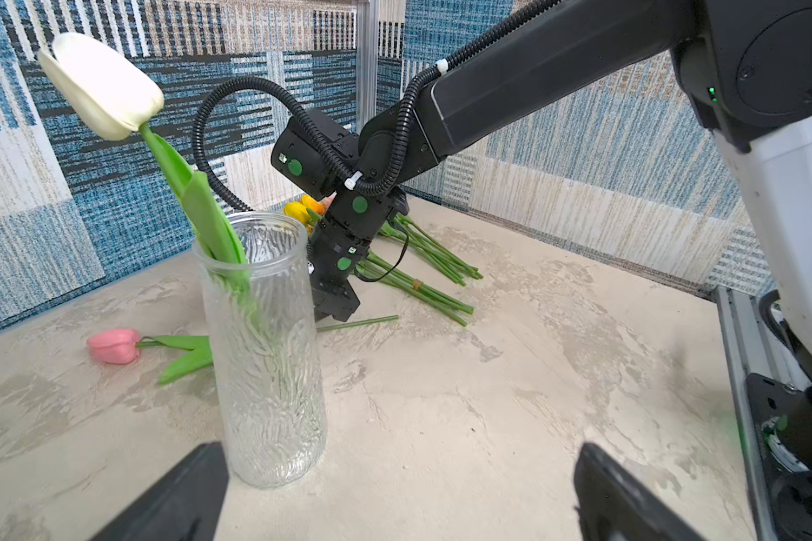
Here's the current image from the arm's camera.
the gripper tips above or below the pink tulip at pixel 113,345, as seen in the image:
below
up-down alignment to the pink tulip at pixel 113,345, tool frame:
down 6 inches
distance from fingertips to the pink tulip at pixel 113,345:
16 inches
